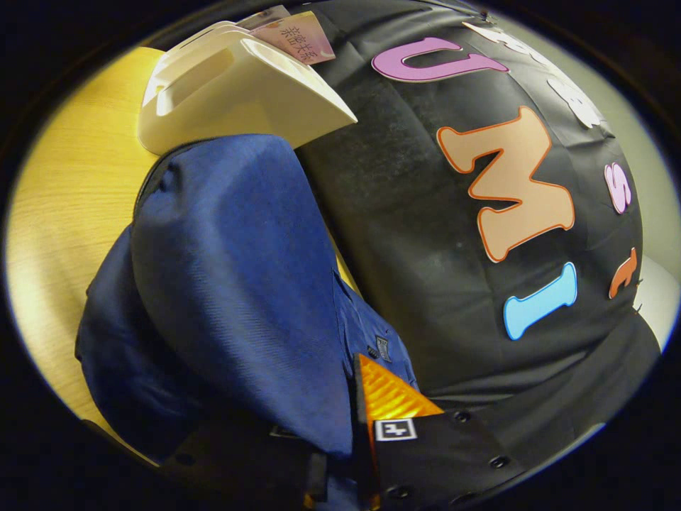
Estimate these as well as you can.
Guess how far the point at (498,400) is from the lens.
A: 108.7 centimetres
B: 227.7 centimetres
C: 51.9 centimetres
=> C
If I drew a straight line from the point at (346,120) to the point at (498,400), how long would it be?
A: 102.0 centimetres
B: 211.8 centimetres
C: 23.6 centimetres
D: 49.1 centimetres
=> A
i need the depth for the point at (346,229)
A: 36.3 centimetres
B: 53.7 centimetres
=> B
